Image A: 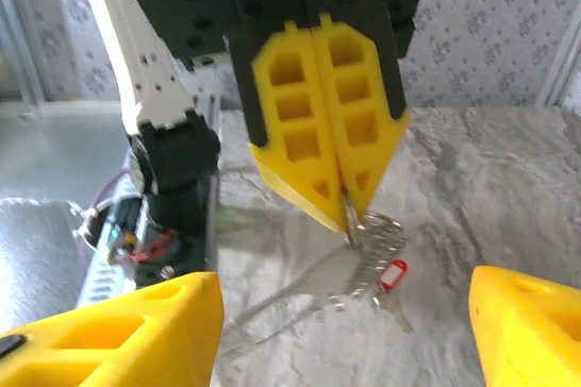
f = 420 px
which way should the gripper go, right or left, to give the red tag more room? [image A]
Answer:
Left.
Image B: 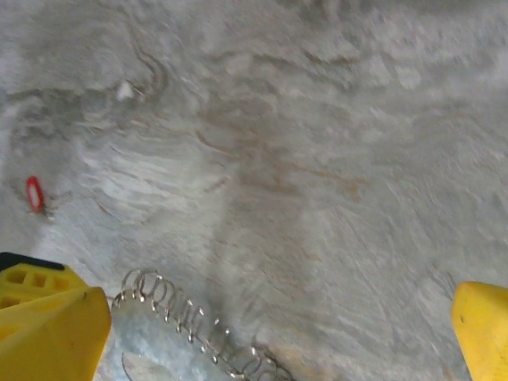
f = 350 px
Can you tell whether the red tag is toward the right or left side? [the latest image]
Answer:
Left.
